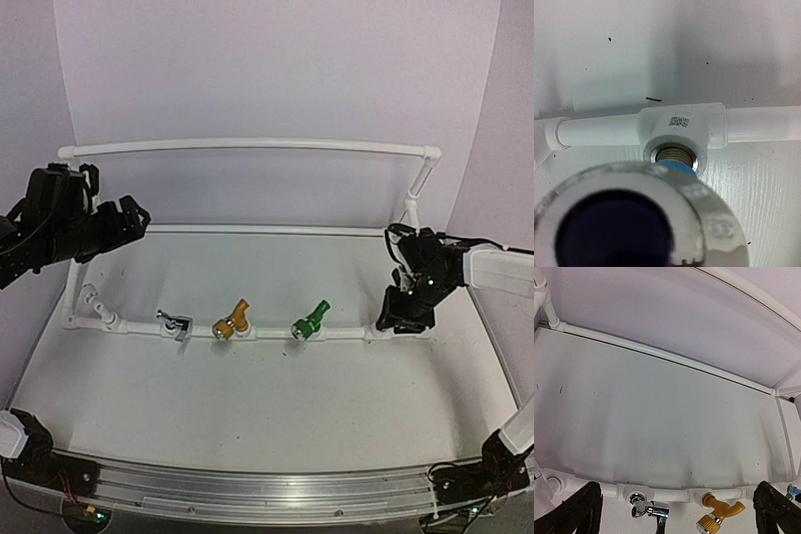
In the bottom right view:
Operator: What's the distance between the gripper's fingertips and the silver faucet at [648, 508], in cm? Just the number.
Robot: 22
